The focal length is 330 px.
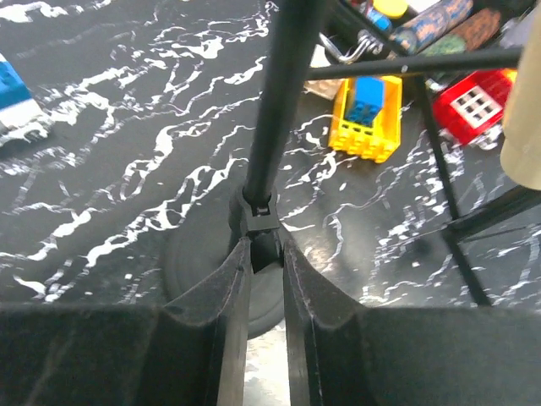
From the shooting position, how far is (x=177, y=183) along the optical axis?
30.3 cm

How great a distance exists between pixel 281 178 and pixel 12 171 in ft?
0.768

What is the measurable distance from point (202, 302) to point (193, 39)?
37.8 centimetres

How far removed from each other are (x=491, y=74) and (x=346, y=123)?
0.696ft

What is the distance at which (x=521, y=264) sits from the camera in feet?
1.123

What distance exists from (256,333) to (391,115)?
26.5 centimetres

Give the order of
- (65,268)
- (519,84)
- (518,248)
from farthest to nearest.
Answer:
(518,248)
(65,268)
(519,84)

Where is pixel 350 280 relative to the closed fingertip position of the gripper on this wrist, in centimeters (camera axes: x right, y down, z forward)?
(7.3, 4.7, 14.8)

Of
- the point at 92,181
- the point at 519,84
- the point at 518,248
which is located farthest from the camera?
the point at 518,248

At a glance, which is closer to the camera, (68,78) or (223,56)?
(68,78)

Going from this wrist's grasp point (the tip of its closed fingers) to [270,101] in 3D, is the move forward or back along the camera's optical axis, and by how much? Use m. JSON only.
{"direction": "back", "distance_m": 0.058}

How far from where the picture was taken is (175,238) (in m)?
0.281

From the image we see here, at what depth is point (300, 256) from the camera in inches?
4.85

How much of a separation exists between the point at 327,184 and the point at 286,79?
25.7 cm

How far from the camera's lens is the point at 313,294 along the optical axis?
0.285 ft

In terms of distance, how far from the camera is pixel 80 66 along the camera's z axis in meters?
0.335

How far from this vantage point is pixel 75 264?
10.10 inches

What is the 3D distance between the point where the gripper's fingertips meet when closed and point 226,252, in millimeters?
134

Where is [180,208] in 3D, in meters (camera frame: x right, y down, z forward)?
(-0.080, 0.002, 0.293)

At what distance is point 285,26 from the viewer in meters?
0.072

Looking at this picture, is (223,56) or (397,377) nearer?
(397,377)

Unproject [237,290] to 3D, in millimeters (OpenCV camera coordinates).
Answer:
(-9, 23, 91)

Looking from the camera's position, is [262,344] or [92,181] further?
[92,181]

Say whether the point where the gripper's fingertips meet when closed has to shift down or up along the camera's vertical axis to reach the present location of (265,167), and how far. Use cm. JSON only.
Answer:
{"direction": "up", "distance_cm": 3.4}

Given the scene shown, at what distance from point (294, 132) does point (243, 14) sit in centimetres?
18.6

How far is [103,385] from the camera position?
30 millimetres

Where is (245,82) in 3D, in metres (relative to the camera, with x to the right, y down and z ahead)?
(-0.028, -0.139, 0.370)
